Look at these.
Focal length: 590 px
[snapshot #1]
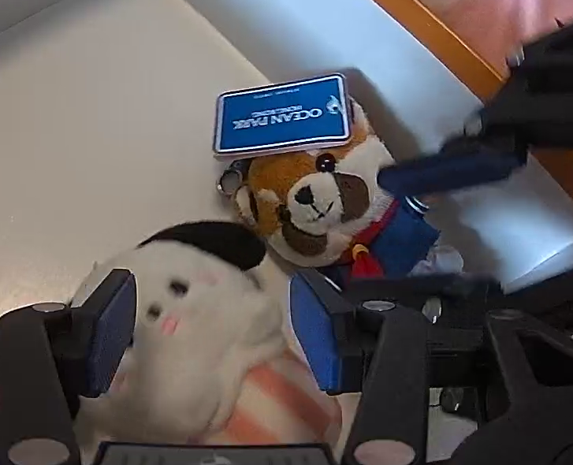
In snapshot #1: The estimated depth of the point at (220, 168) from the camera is 11 inches.
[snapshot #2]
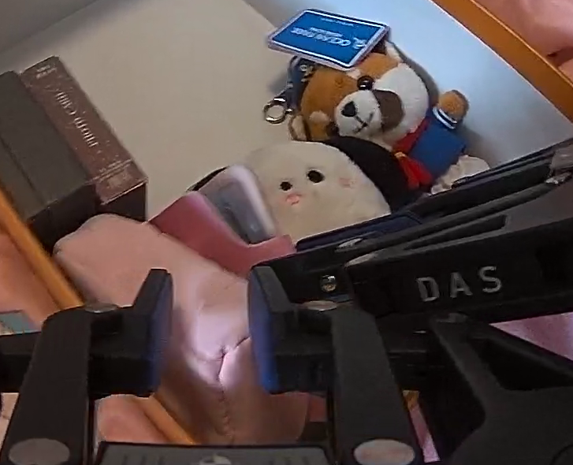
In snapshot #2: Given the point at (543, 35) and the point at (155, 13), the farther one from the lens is the point at (155, 13).
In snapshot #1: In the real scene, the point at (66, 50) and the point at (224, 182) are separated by 4 inches, point to point.
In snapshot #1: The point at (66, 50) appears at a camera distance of 11 inches.
